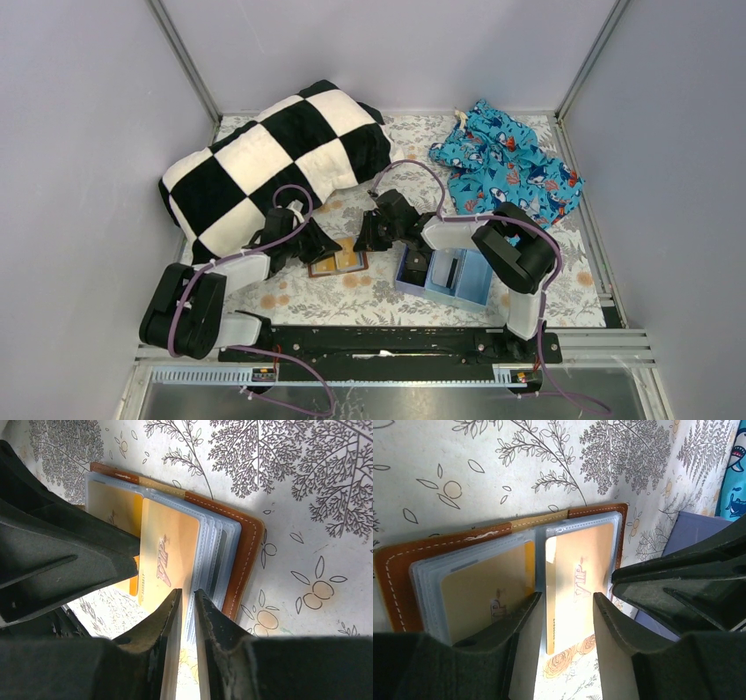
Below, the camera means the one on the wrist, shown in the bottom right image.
How far laterally do the gripper fingers have to travel to be aligned with the card holder @ [393, 577]? In centimeters, please. Just the number. Positive means right. -6.4
Distance of the gold card @ [575, 575] from the lens? In centimeters, please. Just the number. 15.8
How far must the arm move sideways so the gripper is aligned with the gold card @ [575, 575]? In centimeters, please. Just the number. Count right as positive. 0.4
